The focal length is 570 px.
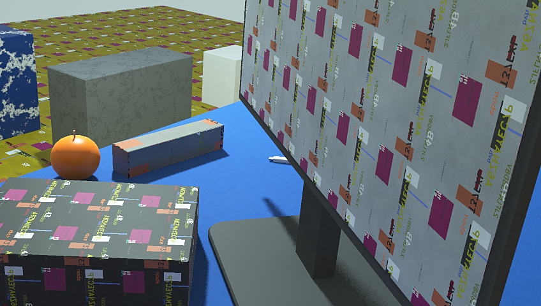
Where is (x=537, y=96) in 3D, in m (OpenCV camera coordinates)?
(0.133, -0.028, 0.284)

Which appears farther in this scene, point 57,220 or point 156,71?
point 156,71

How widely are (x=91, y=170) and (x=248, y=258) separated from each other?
0.280 metres

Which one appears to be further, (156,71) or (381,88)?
(156,71)

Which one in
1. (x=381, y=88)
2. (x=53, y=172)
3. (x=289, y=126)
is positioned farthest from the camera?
(x=53, y=172)

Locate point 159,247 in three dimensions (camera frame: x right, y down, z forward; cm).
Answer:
(-10.6, 9.1, 55.0)

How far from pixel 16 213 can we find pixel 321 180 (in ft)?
1.026

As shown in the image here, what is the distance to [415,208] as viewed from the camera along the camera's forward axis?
394 millimetres

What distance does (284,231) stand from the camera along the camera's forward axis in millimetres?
700

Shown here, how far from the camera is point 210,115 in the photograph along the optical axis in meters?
1.089

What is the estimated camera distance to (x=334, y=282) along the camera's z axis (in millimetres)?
613

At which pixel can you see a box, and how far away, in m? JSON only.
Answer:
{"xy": [166, 147], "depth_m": 0.852}

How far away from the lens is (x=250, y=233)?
689 millimetres

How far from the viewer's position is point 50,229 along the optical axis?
0.564 metres

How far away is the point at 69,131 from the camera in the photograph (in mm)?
2263

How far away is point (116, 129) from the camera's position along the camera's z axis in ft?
7.594

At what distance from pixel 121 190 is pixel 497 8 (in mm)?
465

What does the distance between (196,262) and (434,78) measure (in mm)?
374
